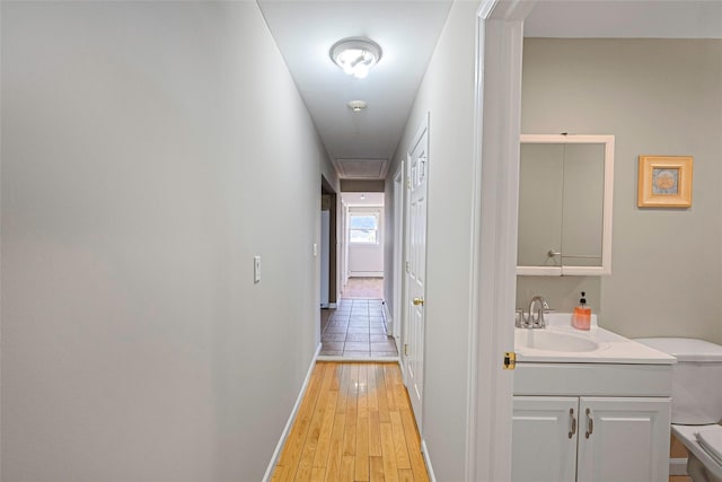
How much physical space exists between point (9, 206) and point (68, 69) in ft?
0.83

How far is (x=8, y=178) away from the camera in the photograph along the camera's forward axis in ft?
1.54

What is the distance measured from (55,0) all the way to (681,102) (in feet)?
8.67

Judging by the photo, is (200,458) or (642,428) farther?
(642,428)

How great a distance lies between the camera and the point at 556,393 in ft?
4.63

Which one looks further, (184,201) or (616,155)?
(616,155)

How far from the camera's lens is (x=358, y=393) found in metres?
2.78

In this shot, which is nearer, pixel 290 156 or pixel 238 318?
pixel 238 318

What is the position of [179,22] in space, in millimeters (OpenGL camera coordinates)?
(-477, 576, -881)

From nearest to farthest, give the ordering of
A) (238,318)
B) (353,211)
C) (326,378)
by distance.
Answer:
1. (238,318)
2. (326,378)
3. (353,211)

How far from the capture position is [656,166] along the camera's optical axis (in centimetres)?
185

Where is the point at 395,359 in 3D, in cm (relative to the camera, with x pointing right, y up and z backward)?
(35, -121, -343)

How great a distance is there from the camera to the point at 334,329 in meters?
4.53

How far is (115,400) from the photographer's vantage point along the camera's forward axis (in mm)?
675

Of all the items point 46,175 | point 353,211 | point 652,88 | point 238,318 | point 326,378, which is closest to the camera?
point 46,175

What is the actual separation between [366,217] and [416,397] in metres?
8.38

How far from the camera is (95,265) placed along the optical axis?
0.62 m

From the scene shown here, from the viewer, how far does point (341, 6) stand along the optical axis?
150 centimetres

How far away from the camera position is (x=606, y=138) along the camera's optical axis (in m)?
1.83

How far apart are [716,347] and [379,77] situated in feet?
7.97

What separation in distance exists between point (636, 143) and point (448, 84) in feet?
3.94

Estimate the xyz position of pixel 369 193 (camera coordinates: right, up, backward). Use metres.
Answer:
(0.18, 1.01, -7.13)

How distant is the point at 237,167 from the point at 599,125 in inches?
76.4
